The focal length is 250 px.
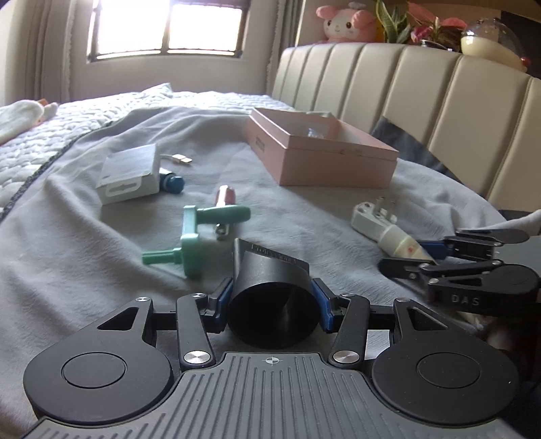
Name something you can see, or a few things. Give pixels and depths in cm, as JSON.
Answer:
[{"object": "box", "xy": [318, 152], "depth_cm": 31.5}, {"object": "green handle", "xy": [196, 236], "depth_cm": 16.9}, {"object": "red cylinder", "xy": [226, 196], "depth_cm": 24.8}, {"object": "white carton", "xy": [130, 174], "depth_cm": 22.5}, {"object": "black cylinder", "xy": [273, 297], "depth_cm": 13.5}]

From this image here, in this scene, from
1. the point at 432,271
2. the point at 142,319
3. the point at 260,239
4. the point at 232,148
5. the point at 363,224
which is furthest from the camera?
the point at 232,148

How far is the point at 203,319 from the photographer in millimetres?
94

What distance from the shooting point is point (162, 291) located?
0.150 metres

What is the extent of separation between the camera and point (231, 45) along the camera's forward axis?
1855mm

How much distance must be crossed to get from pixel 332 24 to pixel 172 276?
4.967ft

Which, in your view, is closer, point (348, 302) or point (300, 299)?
point (348, 302)

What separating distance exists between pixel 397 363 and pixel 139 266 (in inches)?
6.53

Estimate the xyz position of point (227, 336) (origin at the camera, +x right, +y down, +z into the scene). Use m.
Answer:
(-0.024, 0.062, 0.126)

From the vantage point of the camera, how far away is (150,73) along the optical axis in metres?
1.704

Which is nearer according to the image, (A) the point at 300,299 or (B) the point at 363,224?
(A) the point at 300,299

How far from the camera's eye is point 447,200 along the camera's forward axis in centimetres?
37.9

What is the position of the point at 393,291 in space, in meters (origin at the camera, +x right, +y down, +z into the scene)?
(0.100, 0.056, 0.184)

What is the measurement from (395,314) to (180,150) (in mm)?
376

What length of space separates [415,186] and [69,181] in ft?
1.846

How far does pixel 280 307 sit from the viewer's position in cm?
13.5

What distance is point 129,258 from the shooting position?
0.164 metres

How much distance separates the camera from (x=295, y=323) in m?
0.129
